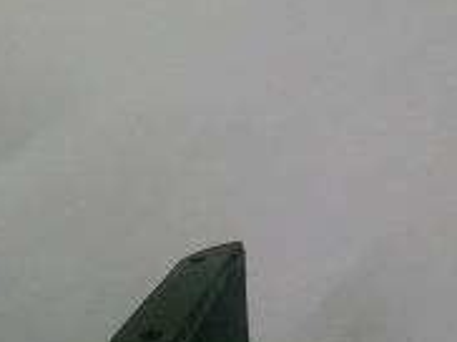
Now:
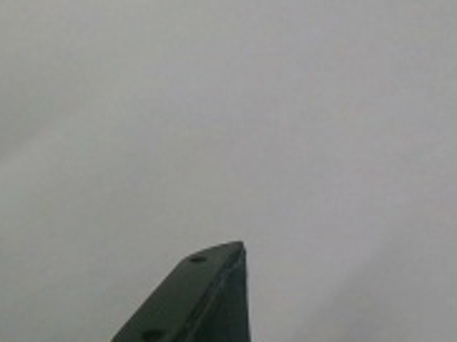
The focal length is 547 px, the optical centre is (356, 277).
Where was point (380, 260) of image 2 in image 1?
[372, 260]
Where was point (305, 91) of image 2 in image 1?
[293, 95]
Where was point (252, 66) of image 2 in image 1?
[240, 72]
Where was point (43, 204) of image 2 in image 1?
[34, 213]
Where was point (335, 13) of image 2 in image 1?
[321, 18]
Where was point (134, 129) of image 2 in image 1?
[123, 136]
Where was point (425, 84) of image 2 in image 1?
[413, 85]
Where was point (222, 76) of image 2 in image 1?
[210, 82]
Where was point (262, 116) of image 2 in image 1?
[251, 121]
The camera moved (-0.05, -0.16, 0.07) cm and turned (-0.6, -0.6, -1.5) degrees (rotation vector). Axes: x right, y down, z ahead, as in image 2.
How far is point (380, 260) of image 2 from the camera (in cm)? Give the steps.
Match in image 1: (372, 260)
Lens distortion: small
Corrected for the turn = (372, 260) rotated by (0.6, 0.6, 1.5) degrees = (378, 255)
Disparity in y = 255 - 260 = -5 px, too small to triangulate
Depth by eye ≈ 17.3 cm
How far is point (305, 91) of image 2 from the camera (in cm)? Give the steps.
Match in image 1: (293, 95)
Lens distortion: small
Corrected for the turn = (293, 95) rotated by (0.6, 0.6, 1.5) degrees = (303, 87)
Disparity in y = 87 - 91 = -4 px, too small to triangulate
Depth by eye ≈ 19.9 cm
